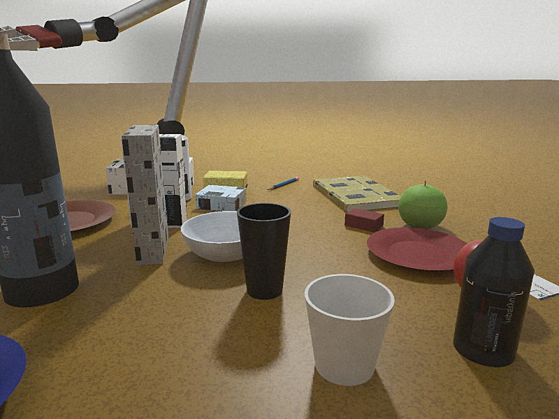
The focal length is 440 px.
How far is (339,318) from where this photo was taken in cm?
37.2

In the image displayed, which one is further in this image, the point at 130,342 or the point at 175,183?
the point at 175,183

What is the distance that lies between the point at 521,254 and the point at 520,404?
13.2 cm

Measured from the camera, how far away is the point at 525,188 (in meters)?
1.016

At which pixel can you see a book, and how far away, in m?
(357, 193), 0.922 m

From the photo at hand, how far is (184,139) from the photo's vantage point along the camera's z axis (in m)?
0.875

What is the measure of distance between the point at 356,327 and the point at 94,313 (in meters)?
0.320

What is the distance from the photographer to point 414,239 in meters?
0.717

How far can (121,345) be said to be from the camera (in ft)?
1.520

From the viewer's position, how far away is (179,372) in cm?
42.4

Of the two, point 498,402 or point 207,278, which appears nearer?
point 498,402

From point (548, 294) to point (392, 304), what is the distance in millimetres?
299

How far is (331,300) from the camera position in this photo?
1.465 ft

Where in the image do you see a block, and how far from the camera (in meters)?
(364, 220), 0.763 meters

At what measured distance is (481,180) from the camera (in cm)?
107.8

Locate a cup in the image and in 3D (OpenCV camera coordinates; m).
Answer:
(264, 247), at (-0.018, 0.045, 0.518)

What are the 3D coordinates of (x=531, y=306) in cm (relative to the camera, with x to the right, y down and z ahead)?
(30.8, 11.9, 53.6)

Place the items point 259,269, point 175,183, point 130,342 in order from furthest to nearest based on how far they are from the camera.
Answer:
point 175,183 → point 259,269 → point 130,342

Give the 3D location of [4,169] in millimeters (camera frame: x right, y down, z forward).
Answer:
(-299, -44, 476)

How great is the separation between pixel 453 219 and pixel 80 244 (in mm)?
661
